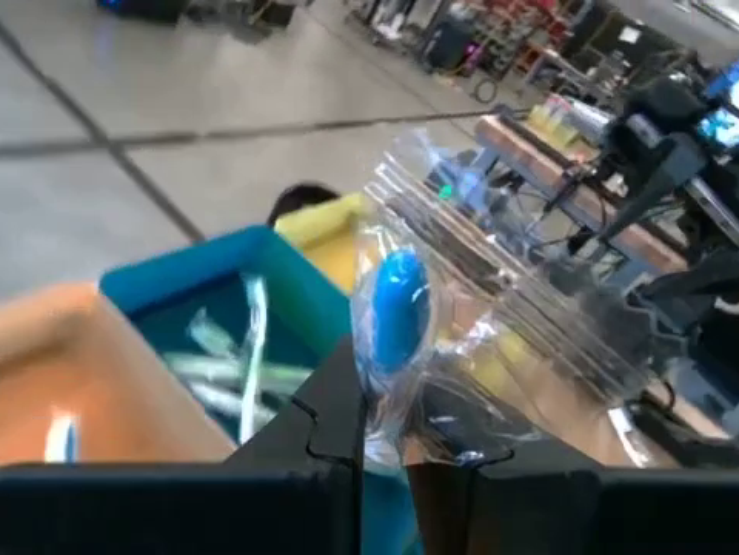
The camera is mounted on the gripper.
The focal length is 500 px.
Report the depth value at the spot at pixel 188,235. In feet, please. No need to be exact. about 6 feet
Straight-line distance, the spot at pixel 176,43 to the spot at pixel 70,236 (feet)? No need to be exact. about 7 feet
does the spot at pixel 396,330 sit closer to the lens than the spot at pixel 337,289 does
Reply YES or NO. YES
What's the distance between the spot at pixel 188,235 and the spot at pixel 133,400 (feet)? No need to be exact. about 5 feet
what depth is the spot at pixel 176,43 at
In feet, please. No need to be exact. about 10 feet
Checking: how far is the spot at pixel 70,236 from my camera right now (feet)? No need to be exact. about 5 feet
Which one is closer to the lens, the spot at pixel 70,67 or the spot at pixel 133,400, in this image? the spot at pixel 133,400
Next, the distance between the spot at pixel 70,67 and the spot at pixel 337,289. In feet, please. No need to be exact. about 8 feet
